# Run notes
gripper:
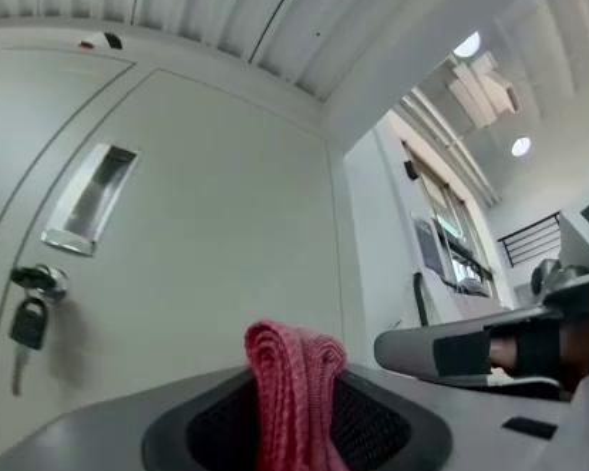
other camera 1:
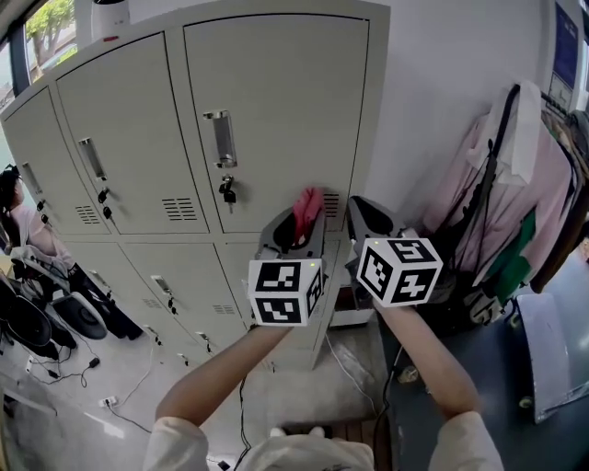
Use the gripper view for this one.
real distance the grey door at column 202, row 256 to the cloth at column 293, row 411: 0.12 metres.
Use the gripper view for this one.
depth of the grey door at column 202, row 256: 0.15 metres.
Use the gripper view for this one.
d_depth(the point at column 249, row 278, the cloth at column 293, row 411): 0.09 metres.
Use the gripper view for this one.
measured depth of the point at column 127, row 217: 0.13 metres.
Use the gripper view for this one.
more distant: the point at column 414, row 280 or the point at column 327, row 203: The point at column 414, row 280.
